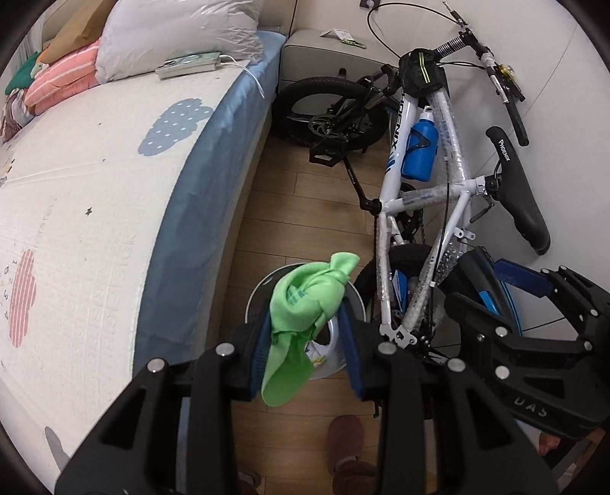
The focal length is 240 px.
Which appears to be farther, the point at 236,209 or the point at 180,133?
the point at 236,209

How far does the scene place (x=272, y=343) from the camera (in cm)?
10.4

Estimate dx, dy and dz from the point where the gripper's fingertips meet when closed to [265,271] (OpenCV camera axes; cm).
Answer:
(-12.5, 3.9, 58.5)

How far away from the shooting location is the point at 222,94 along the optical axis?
32.9 cm

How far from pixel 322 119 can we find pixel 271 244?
476mm

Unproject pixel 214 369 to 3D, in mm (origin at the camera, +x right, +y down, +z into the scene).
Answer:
(-30, 39, 63)

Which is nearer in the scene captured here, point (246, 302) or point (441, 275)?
point (441, 275)

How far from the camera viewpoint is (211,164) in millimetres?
313

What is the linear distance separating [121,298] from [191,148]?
20.0 centimetres

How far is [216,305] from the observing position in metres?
0.455

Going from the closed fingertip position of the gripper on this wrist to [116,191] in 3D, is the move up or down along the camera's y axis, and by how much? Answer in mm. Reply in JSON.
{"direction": "up", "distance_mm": 106}

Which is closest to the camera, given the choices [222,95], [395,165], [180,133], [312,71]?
[180,133]

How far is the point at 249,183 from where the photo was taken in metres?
0.652

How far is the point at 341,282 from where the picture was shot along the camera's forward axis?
4.44 inches

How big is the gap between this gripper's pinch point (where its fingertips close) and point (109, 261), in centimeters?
21.8

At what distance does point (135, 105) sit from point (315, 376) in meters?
0.640

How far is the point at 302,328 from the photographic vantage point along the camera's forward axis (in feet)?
0.329

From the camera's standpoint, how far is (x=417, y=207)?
1.556 feet

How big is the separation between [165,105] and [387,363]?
0.473 m

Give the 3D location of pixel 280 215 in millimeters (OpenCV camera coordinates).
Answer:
(-89, -112, 807)

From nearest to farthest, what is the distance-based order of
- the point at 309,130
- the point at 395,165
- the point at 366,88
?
the point at 395,165, the point at 366,88, the point at 309,130

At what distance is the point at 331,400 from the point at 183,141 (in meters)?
0.709

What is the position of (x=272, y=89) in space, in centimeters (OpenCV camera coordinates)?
(-10.9, -50.3, 61.6)

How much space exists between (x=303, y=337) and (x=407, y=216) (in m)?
0.535

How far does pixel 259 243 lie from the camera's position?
2.465ft

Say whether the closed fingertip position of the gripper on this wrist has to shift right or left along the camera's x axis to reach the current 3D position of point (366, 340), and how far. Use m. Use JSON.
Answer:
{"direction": "right", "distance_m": 0.023}
